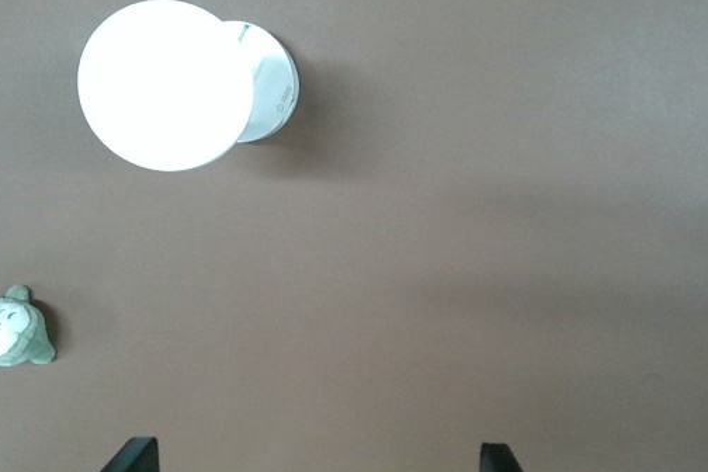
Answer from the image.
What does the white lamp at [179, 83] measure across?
0.112 meters.
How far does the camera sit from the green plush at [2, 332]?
0.600 meters.
